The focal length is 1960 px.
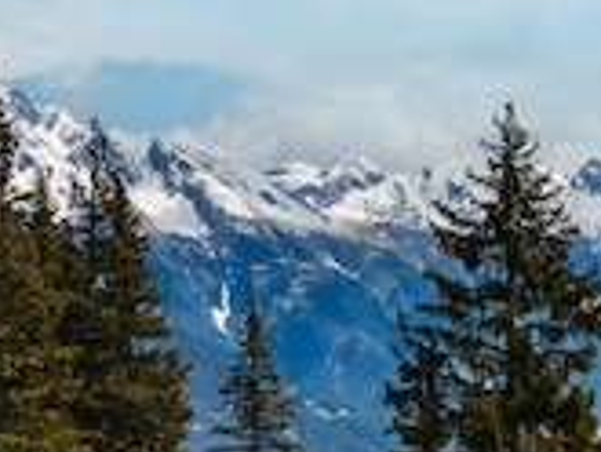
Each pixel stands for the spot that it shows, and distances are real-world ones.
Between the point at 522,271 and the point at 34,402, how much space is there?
11.0m

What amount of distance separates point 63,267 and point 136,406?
15.4ft

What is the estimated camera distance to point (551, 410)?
41212 millimetres

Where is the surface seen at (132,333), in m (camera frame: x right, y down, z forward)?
(-4.72, 3.03, 54.91)

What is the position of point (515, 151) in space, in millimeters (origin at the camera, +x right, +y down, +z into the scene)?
(4698, -1637, 43268)

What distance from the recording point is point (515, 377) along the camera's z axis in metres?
41.5

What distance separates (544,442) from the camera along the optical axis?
4051 centimetres

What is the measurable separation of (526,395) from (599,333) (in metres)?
2.00

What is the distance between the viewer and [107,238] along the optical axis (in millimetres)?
54939

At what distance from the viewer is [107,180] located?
183 ft

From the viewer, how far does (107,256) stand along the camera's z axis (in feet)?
178

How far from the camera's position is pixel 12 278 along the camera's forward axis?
141 feet

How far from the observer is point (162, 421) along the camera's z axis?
57.0 meters

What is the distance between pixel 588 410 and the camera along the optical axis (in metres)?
40.7

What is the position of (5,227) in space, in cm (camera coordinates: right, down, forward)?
(-659, 4, 4339)

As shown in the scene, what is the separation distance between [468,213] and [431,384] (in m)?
4.04

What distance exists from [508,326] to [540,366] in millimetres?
1158

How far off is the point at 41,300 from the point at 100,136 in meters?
11.2
